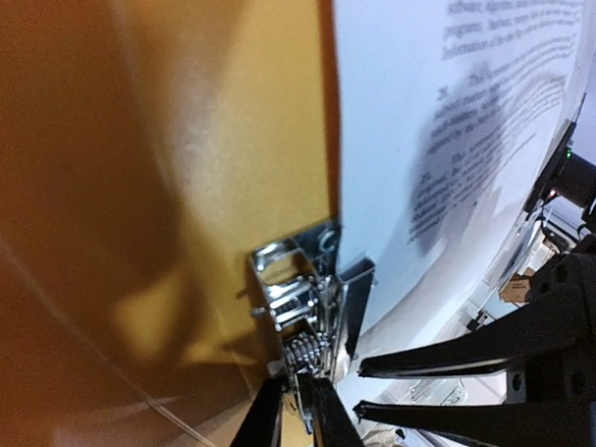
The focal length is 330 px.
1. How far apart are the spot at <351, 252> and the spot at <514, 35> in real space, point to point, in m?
About 0.076 m.
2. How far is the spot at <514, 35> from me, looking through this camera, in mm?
About 69 mm.
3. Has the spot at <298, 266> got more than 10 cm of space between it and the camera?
No.
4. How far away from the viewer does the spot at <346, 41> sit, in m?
About 0.040 m.
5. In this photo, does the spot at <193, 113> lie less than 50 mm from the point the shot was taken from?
Yes.
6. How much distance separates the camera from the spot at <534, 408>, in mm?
About 69 mm.
